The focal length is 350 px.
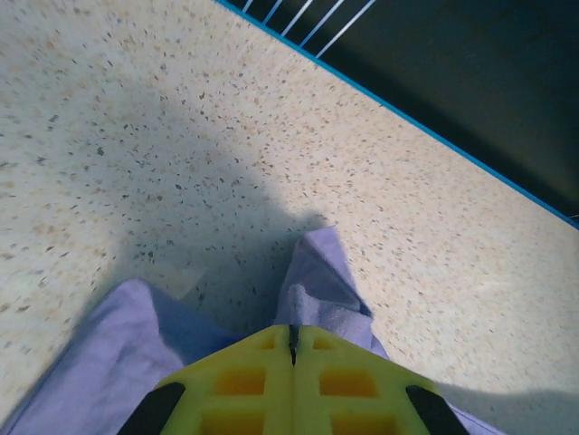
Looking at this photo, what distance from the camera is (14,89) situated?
173 millimetres

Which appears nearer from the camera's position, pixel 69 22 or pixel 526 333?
pixel 69 22

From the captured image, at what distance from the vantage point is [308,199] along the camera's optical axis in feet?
0.847

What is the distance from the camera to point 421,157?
0.348 metres

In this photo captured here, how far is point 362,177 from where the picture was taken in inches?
11.64

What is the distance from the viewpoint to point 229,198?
224 millimetres

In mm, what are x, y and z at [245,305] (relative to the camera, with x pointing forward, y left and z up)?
(214, 27, -54)

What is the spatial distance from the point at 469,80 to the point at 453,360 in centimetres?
25.2

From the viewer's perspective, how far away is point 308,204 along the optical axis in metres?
0.258

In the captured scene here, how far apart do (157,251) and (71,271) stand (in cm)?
4.2

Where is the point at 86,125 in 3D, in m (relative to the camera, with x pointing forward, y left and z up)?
(0.187, 0.109, 0.049)

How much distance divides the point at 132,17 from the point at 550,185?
20.53 inches

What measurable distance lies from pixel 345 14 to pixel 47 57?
0.207 metres

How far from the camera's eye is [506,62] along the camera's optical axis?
297mm

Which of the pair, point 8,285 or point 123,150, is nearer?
point 8,285

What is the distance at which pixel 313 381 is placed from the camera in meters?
0.063
